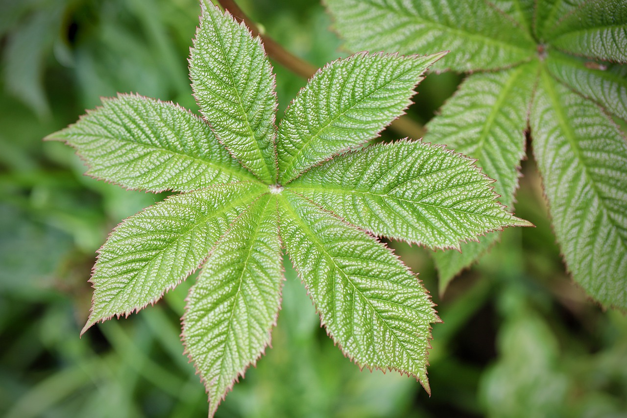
3D dist the surface at 433,163 to the pointed leaflet at 408,194 - 0.9 inches
the pointed leaflet at 408,194 depth (from camera) - 13.6 inches
farthest of the surface at 449,226 and the surface at 401,31 - the surface at 401,31
measured depth of the surface at 433,163 - 13.4 inches
3D distance between the surface at 382,266 and the surface at 449,226 - 1.8 inches
